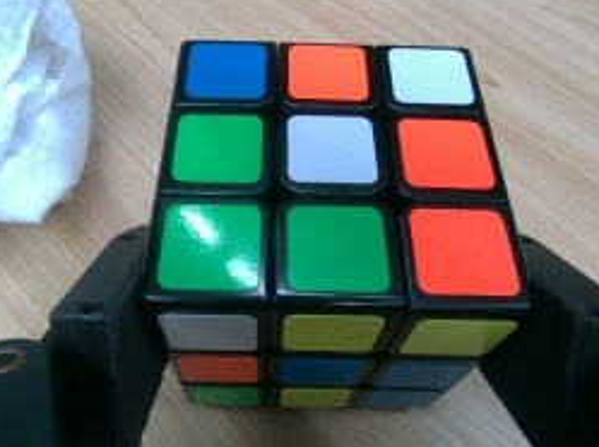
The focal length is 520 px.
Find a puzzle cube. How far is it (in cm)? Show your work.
Location: (335, 294)
Edge pixels: (152, 224), (513, 224)
Span in pixels = 513 - 152 = 361 px
Actual span ≈ 4.9 cm
Distance from the camera = focal length * actual span / span in pixels = 520 * 4.9 / 361 = 7.1 cm
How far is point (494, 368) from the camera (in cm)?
8.0
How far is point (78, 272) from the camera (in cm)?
13.7
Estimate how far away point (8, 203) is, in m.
0.125
